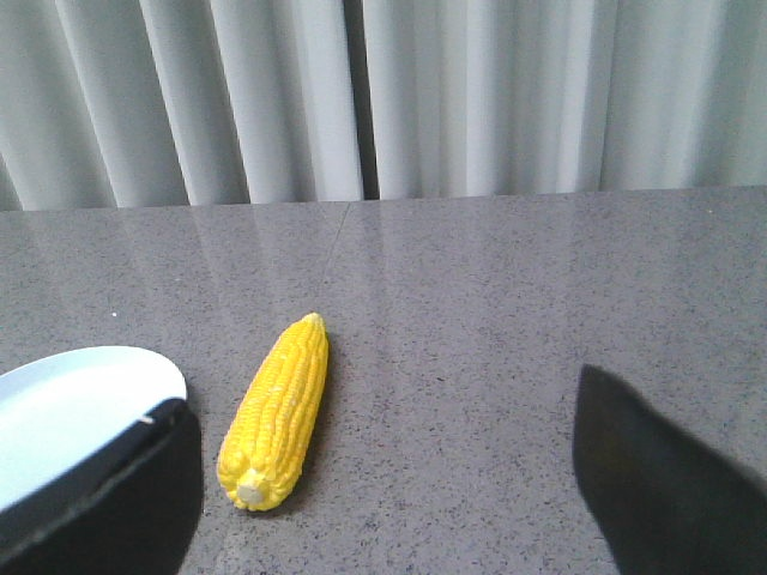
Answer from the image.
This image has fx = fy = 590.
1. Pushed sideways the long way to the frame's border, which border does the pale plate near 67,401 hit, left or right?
right
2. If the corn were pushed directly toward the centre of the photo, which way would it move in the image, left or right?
right
